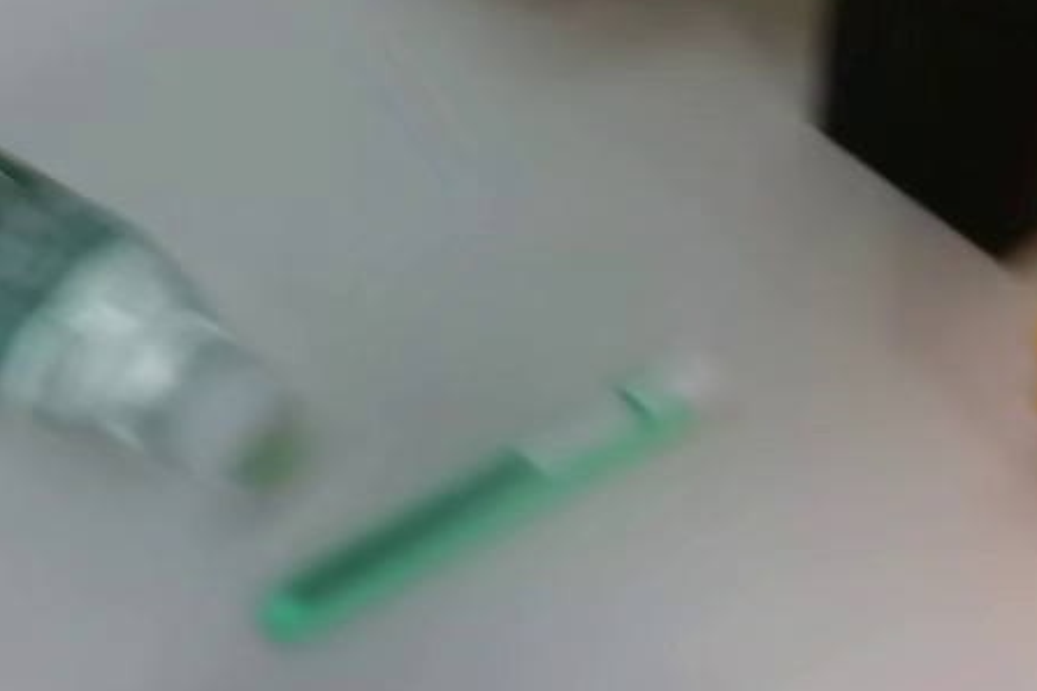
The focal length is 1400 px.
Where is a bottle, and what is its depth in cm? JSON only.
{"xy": [8, 272], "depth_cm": 34.8}
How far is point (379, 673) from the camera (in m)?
0.330
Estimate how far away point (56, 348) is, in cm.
34.4
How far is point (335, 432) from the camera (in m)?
0.371
